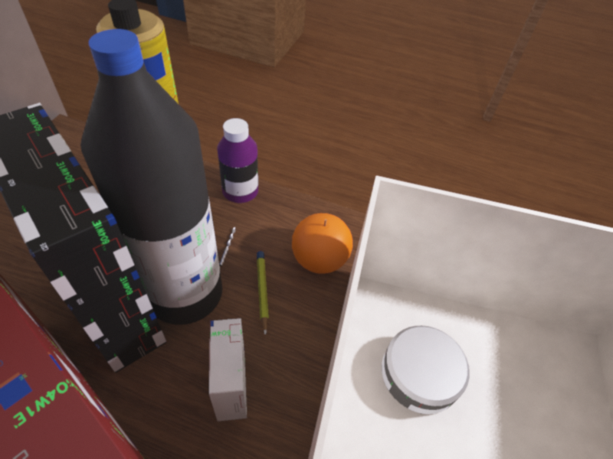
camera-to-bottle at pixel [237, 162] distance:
56.1 cm.
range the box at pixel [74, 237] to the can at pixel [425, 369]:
34.0 cm.
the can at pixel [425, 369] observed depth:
44.6 cm.
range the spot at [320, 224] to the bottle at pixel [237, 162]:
13.7 cm.
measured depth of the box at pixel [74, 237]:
31.1 cm.
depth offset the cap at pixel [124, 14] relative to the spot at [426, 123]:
-163.5 cm.
